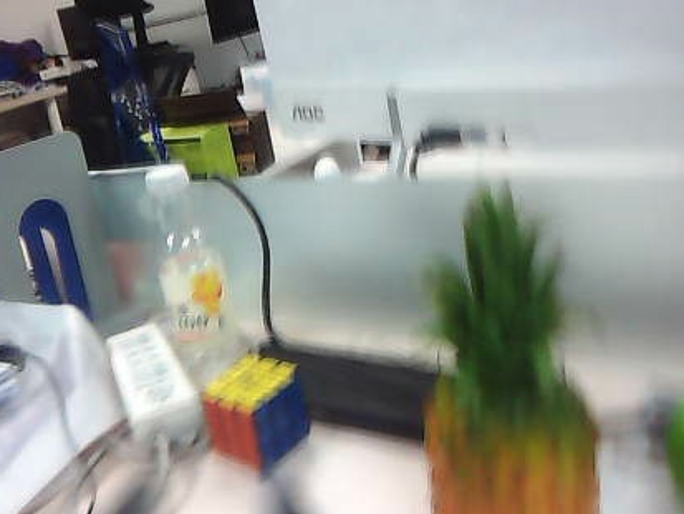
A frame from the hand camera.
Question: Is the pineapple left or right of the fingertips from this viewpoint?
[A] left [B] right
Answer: [B]

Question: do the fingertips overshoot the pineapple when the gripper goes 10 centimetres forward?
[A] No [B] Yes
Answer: [A]

